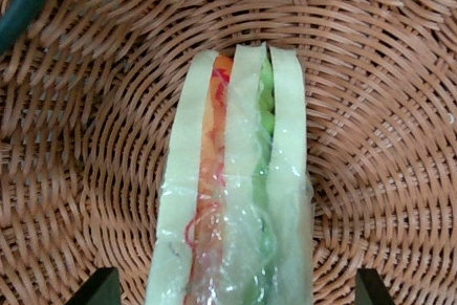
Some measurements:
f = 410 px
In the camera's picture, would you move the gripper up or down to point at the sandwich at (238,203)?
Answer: Head up to aim at the sandwich at (238,203).
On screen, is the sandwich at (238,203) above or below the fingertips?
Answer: The sandwich at (238,203) appears above the fingertips in the photo.
